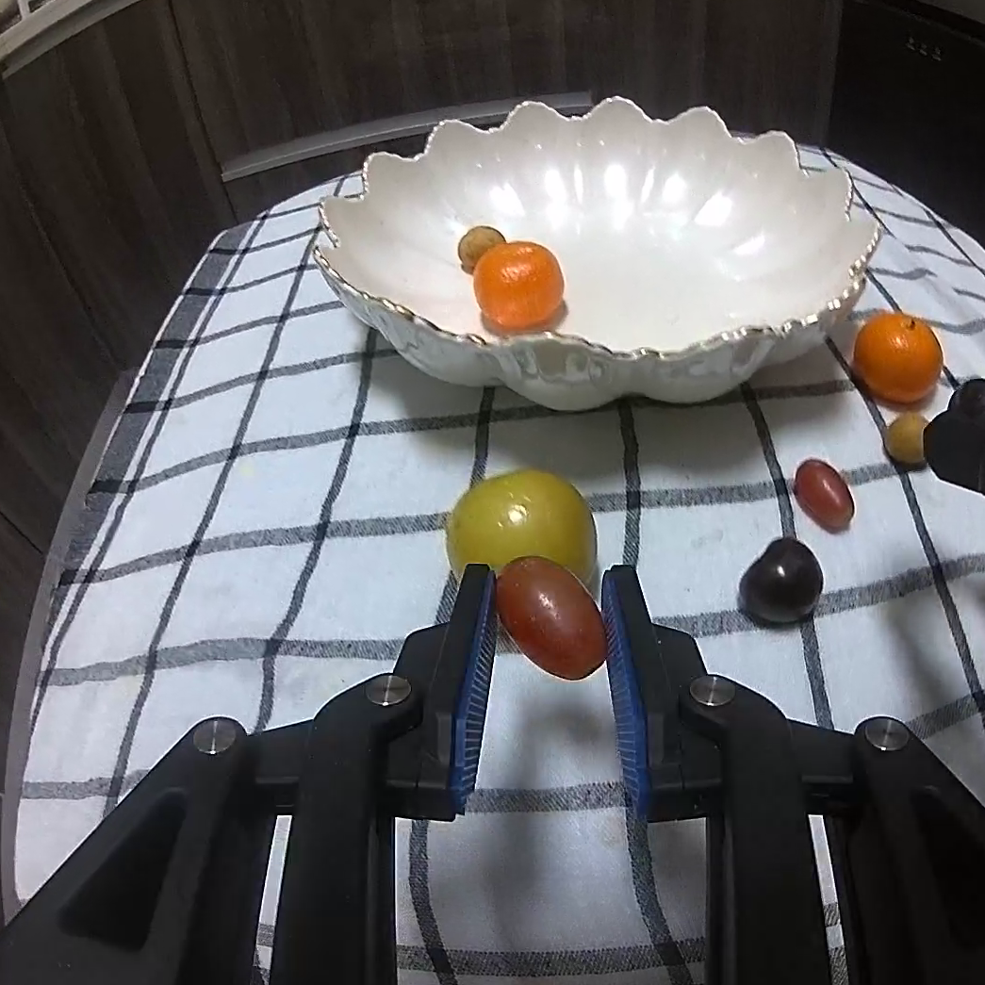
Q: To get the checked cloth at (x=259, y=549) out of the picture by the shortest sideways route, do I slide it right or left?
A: left
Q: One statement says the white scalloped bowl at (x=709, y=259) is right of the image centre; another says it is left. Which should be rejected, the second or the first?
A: the second
